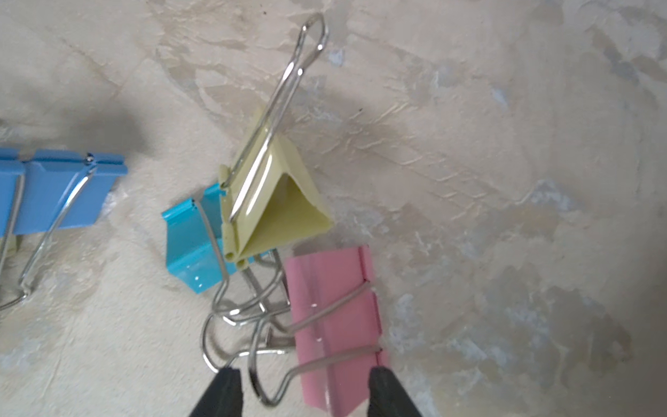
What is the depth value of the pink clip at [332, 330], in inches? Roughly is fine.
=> 5 inches
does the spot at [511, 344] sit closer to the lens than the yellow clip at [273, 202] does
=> no
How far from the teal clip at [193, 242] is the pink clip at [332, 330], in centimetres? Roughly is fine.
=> 6 centimetres
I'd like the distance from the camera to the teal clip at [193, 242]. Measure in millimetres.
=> 129 millimetres
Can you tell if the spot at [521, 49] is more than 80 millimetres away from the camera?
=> yes
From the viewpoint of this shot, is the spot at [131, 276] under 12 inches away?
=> yes
